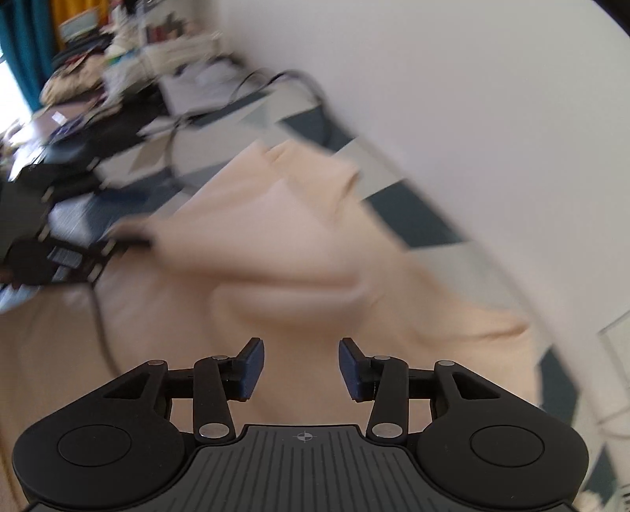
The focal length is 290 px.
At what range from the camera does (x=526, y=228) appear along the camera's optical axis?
210mm

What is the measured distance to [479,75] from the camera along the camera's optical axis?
0.174 meters

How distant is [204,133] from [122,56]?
55.0 cm

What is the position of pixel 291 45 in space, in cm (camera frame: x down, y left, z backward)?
(-34.5, 1.3, -34.9)

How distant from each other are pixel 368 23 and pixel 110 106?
0.487 meters

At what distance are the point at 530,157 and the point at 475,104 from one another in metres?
0.067

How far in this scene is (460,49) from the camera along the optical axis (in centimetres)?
17.3

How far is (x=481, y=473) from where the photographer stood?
0.121ft

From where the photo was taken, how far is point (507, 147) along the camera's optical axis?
190 mm

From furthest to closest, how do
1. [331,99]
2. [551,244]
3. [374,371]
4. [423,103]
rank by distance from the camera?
1. [331,99]
2. [423,103]
3. [551,244]
4. [374,371]

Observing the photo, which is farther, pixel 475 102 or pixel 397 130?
pixel 397 130

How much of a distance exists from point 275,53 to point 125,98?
31.2 centimetres

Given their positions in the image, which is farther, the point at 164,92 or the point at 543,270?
the point at 164,92

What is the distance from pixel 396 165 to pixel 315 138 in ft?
0.327

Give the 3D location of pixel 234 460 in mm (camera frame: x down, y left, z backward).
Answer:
(35, 12, -46)

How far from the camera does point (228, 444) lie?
0.168 feet

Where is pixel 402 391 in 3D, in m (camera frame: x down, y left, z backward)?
(0.031, -0.027, -0.071)

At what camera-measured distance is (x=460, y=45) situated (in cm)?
17.0

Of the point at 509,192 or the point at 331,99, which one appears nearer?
the point at 509,192

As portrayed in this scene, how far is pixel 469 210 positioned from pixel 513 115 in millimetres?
111

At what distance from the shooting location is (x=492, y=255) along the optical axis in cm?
26.1

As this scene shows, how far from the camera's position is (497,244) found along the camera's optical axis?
24.8 cm

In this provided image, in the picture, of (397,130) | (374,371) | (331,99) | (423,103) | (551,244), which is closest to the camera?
(374,371)
